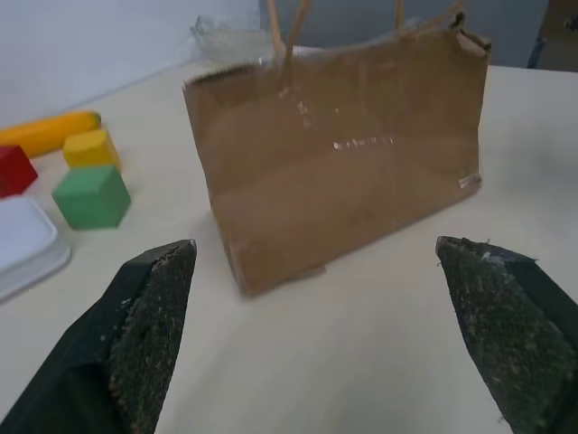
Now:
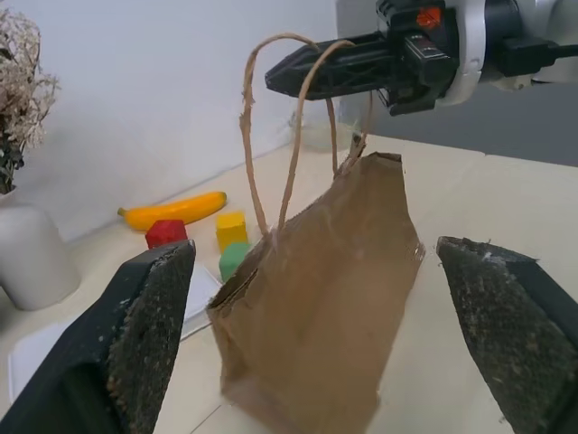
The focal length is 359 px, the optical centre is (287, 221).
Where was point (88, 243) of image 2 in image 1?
out of view
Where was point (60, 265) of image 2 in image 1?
out of view
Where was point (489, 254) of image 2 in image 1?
on the gripper
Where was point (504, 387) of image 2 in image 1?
on the gripper
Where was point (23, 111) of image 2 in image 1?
out of view
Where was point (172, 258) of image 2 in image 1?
on the gripper
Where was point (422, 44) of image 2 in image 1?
out of view
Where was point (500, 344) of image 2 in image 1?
on the gripper
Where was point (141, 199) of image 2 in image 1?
out of view
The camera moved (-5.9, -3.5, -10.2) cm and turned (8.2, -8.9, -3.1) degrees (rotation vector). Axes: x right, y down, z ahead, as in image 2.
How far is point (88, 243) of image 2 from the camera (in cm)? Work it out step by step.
Match in image 1: out of view, so can't triangulate
Depth ≈ 58.7 cm
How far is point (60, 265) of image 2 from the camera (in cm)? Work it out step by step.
Match in image 1: out of view, so can't triangulate
Depth ≈ 46.1 cm
